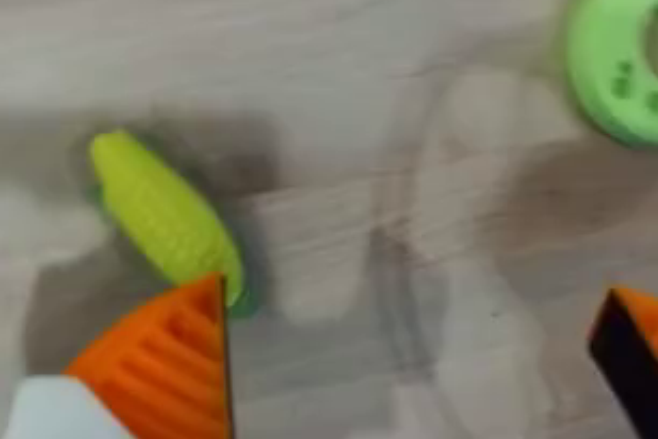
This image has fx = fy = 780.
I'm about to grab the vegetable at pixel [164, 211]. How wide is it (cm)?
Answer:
I'd estimate 3.4 centimeters.
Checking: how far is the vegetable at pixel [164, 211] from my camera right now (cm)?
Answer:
Close to 31.1 centimeters.
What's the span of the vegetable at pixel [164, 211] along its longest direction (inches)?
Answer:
Roughly 3.5 inches.
